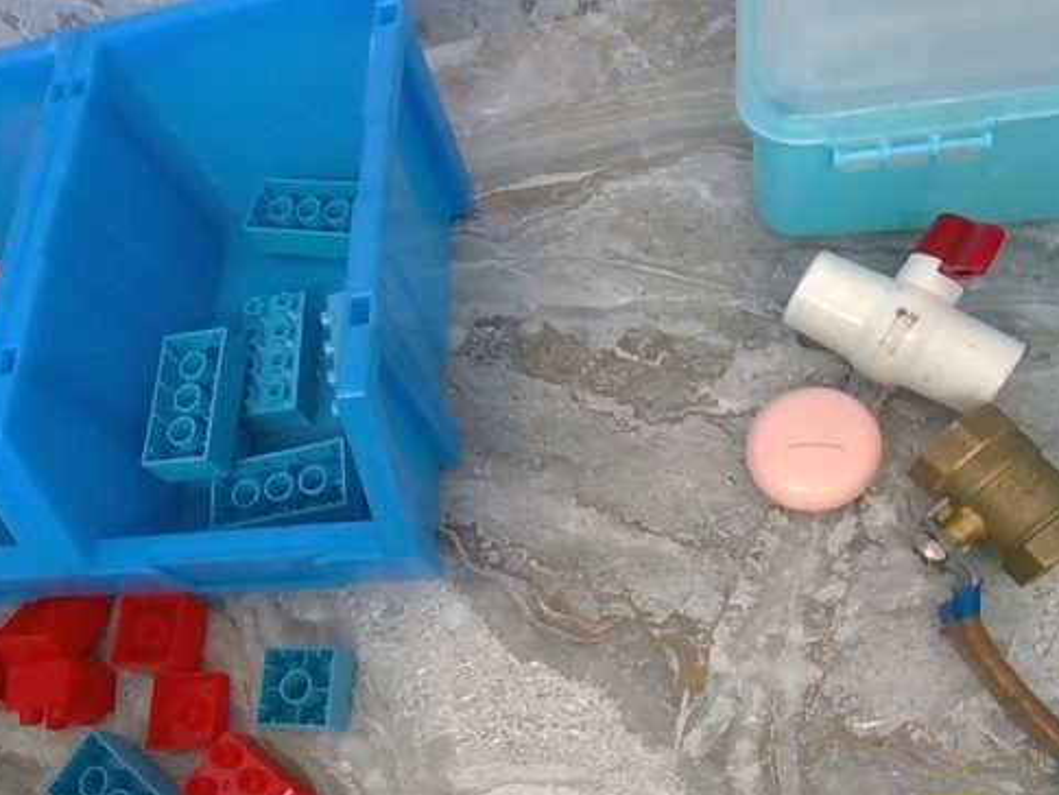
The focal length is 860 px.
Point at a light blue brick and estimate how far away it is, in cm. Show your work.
Pixel: (306, 680)
Edge pixels: (261, 686), (353, 689)
Apparent span = sqrt((353 - 261)^2 + (689 - 686)^2) = 92 px
Actual span ≈ 3.8 cm
Depth = focal length * actual span / apparent span = 860 * 3.8 / 92 = 35.5 cm
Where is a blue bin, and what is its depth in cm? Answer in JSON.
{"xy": [97, 160], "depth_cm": 36.5}
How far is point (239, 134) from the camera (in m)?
0.41
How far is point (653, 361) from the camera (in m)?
0.37
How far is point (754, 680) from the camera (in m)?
0.32
